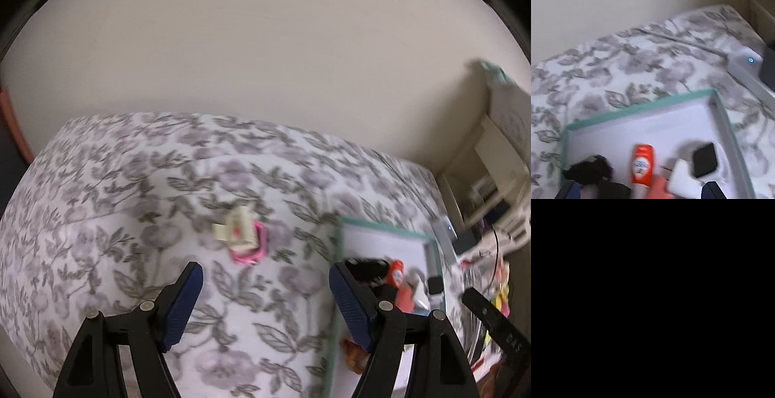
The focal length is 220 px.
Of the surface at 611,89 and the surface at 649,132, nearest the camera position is the surface at 649,132.
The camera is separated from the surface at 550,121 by 36 cm.
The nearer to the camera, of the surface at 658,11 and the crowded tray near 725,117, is the crowded tray near 725,117.
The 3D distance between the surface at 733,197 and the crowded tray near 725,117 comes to 10 cm.
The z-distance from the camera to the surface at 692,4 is 49 cm.
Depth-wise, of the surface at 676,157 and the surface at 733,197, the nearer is the surface at 733,197.
